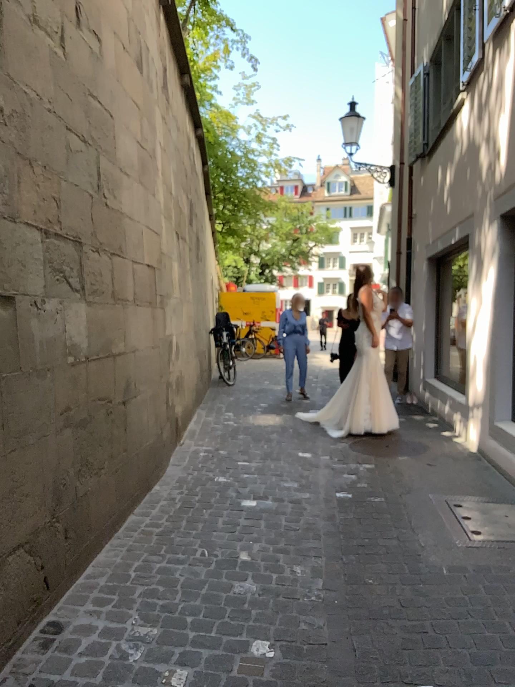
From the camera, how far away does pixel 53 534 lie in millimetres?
2504

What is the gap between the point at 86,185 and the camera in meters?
3.04

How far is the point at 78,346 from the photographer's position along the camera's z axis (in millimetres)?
2854

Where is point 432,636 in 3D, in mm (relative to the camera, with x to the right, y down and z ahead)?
(692, 1176, 2309)

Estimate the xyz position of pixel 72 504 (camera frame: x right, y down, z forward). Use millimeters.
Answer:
(-872, 763, 2707)

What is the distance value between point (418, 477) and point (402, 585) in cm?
176

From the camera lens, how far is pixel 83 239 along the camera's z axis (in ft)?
9.76

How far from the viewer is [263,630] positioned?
7.70 feet

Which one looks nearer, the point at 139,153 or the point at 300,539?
the point at 300,539

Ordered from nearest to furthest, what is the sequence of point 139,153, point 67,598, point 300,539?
point 67,598
point 300,539
point 139,153

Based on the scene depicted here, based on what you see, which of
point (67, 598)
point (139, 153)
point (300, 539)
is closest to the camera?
point (67, 598)

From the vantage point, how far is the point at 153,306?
4.34 metres

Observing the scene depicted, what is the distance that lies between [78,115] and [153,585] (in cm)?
235

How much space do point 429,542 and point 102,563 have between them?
175cm

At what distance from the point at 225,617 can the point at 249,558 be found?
1.85 ft

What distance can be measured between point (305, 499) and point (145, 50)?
11.9 feet

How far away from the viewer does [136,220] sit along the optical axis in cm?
400

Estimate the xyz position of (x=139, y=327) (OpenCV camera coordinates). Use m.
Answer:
(-0.81, -0.10, 3.95)

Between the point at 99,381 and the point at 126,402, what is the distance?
519mm

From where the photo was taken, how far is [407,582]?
2746mm

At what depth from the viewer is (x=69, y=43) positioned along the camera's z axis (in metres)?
2.92
